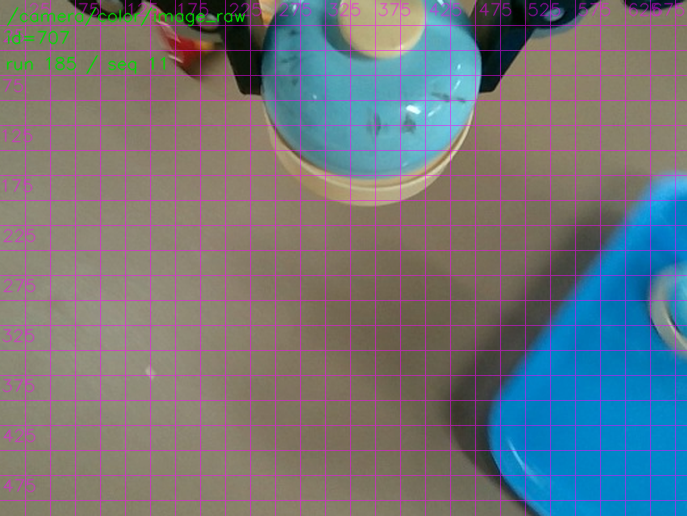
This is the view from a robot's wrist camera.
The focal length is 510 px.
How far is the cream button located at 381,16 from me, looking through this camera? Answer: 11.1 centimeters
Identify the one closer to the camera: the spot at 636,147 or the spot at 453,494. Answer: the spot at 453,494
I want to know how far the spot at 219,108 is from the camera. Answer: 34.7 centimeters
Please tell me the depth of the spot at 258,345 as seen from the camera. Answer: 30.9 centimeters
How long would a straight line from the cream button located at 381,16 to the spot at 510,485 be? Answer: 26.1 centimeters
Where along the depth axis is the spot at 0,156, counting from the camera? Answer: 31.2 centimeters
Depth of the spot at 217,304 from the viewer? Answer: 31.1 centimeters
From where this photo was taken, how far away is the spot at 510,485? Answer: 28.1 centimeters
